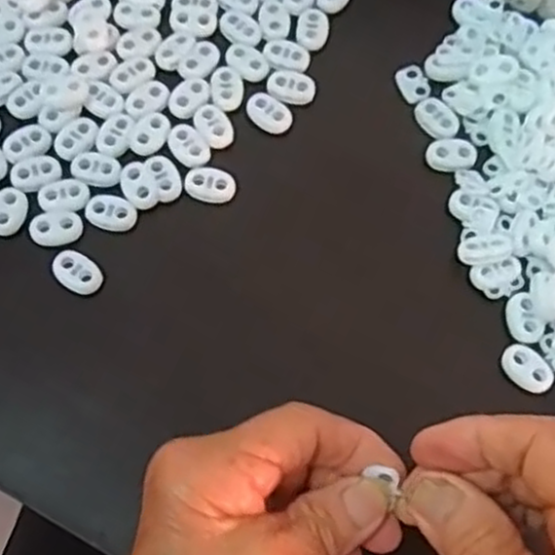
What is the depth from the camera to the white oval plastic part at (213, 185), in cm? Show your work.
Edges: (184, 186), (236, 186)
Actual size parallel to the image plane ≈ 2.4 cm
Size in pixels = 236 − 184 = 52 px
Focal length ≈ 770 px
Distance from the camera = focal length × actual size ÷ size in pixels = 770 × 2.4 ÷ 52 = 35.5 cm
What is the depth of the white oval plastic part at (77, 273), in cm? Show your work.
Edges: (54, 257), (99, 289)
Actual size parallel to the image plane ≈ 2.3 cm
Size in pixels = √((99 − 54)² + (289 − 257)²) = 55 px
Distance from the camera = focal length × actual size ÷ size in pixels = 770 × 2.3 ÷ 55 = 32.2 cm
